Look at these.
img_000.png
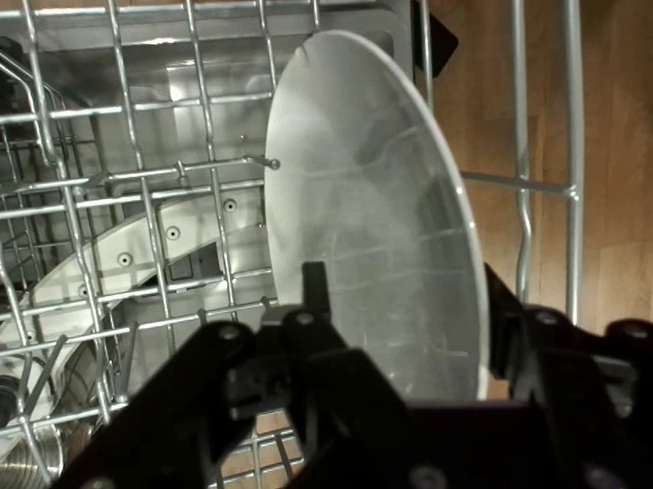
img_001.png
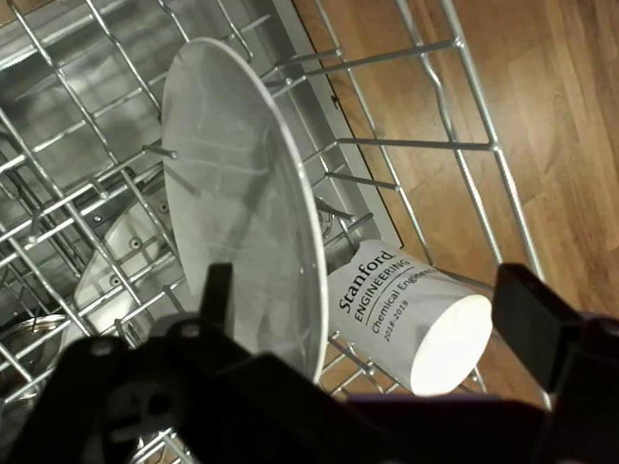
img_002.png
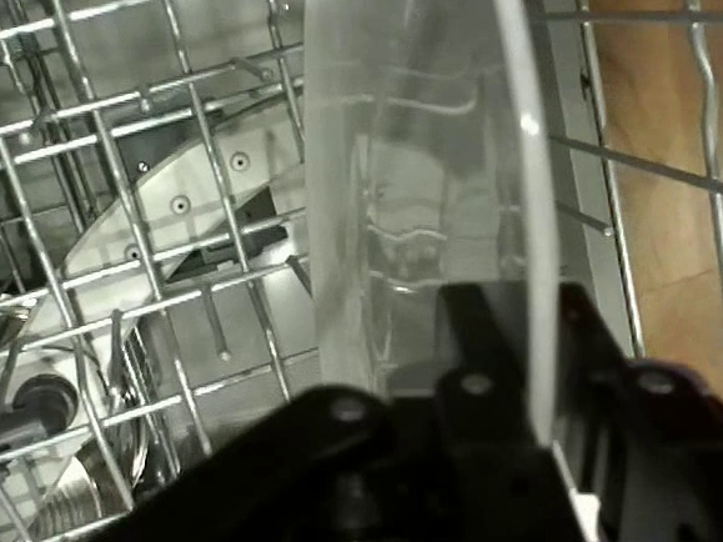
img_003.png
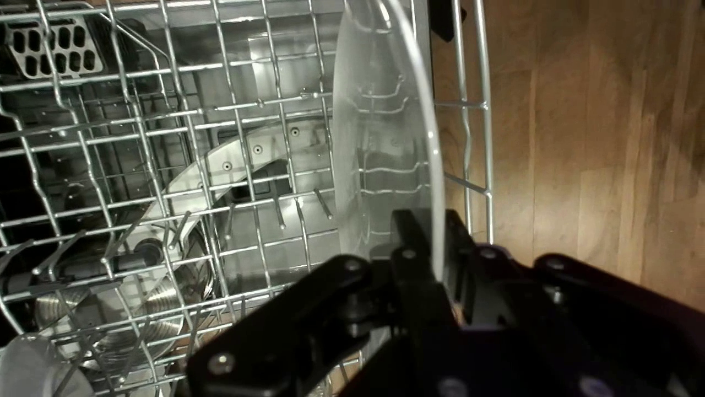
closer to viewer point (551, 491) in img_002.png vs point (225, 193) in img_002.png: Point (551, 491) in img_002.png
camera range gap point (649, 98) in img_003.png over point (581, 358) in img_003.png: 105.5cm
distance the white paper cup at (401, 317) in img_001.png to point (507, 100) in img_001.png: 102.2cm
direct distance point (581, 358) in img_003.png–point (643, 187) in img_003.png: 139.7cm
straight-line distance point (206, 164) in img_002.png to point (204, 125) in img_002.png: 3.2cm
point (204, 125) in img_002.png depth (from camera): 39.7cm
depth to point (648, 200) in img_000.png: 111.1cm
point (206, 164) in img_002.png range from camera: 42.5cm
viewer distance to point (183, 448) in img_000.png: 8.7cm
